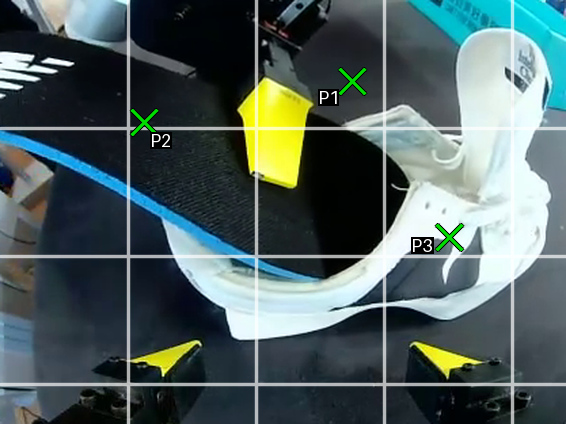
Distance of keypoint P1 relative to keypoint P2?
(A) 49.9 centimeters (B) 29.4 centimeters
(B) 29.4 centimeters
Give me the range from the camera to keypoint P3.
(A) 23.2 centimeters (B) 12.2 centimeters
(B) 12.2 centimeters
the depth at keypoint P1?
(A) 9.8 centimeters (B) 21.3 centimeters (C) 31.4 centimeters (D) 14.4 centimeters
(C) 31.4 centimeters
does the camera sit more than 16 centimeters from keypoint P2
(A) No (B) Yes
(A) No
